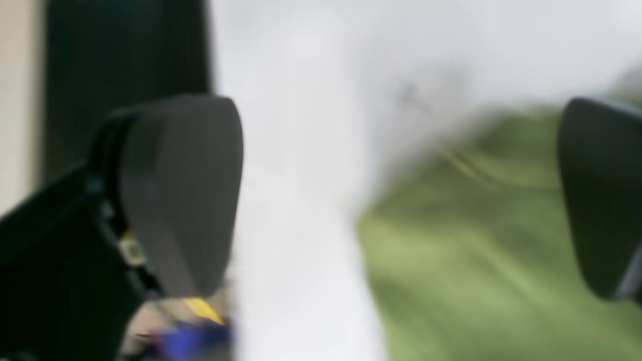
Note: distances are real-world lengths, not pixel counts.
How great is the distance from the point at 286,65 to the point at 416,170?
8.2cm

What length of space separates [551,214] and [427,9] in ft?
0.321

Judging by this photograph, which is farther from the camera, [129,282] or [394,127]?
[394,127]

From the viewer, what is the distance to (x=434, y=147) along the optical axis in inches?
7.47

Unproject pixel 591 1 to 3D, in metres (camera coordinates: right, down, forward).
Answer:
(0.101, -0.067, 0.161)

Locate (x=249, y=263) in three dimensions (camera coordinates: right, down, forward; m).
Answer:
(-0.031, 0.038, 0.230)

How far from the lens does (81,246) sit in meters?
0.072

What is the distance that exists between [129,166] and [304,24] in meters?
0.168

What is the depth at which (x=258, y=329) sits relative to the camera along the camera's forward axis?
0.226 m

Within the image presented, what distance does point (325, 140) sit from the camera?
8.45 inches

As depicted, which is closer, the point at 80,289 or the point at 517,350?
the point at 80,289

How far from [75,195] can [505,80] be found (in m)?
0.153

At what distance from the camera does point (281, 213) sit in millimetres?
224

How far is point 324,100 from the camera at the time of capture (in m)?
0.216

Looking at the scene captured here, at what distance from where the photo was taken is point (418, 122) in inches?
7.63

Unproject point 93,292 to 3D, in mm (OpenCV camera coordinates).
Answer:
(-32, 16, 74)

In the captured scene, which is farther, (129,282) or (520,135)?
(520,135)

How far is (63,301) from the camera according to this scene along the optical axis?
70 millimetres

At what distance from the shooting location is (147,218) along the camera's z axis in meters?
0.075

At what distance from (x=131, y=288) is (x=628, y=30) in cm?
17.3

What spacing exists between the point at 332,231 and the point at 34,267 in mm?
152
